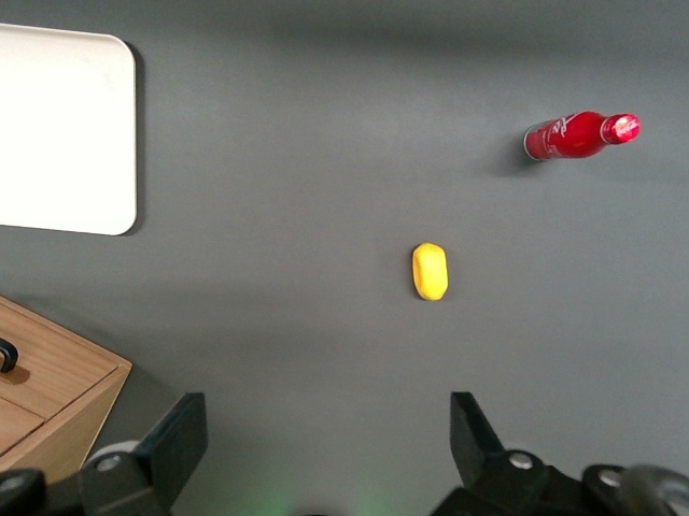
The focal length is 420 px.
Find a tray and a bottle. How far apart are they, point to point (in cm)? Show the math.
Tray: pixel (65, 129), depth: about 56.6 cm
Bottle: pixel (575, 138), depth: about 45.2 cm
Difference across the image: about 64.1 cm
Depth difference = 56.6 - 45.2 = 11.4 cm
Straight-line distance = sqrt(difference across the image^2 + depth difference^2) = sqrt(64.1^2 + 11.4^2) = 65.1 cm
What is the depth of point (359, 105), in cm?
56.1
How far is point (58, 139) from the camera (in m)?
0.568
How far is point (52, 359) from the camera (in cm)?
55.4
